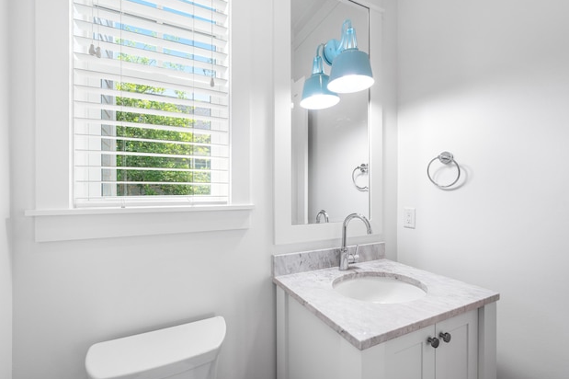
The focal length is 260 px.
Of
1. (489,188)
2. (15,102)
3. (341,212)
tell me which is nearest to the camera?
(15,102)

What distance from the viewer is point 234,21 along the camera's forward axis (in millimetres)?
1140

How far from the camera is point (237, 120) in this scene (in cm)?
115

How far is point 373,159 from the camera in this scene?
1.51 meters

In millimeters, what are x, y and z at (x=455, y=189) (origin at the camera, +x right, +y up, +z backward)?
(844, -2, -1289)

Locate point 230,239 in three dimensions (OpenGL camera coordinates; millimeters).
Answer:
(-240, -221, -1149)

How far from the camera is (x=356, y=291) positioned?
1.25 m

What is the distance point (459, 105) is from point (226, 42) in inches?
44.7

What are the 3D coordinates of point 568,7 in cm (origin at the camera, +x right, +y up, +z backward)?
(102, 65, -94)

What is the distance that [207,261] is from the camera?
1107mm

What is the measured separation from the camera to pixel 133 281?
0.99 metres

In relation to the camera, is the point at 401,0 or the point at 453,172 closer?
the point at 453,172

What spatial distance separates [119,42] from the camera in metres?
1.03

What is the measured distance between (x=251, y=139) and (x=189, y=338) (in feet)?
2.72

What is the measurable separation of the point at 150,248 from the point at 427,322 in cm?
101

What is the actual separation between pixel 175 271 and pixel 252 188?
47 centimetres

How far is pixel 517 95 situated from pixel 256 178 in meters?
1.14

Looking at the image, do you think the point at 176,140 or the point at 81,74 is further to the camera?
the point at 176,140

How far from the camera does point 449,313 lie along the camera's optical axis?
857mm

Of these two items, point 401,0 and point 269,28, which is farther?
point 401,0

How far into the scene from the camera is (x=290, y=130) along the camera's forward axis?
1.26 m

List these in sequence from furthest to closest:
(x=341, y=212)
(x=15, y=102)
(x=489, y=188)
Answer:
(x=341, y=212)
(x=489, y=188)
(x=15, y=102)

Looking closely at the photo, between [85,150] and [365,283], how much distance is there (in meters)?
1.30
